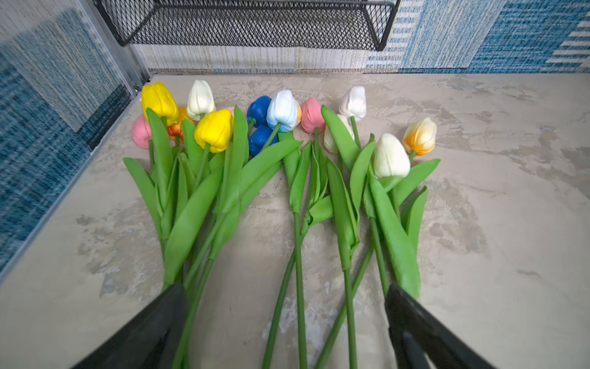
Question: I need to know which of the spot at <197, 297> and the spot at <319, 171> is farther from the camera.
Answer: the spot at <319, 171>

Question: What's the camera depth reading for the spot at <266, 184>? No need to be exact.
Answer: approx. 0.23 m

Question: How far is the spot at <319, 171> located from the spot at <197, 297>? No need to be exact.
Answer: approx. 0.14 m

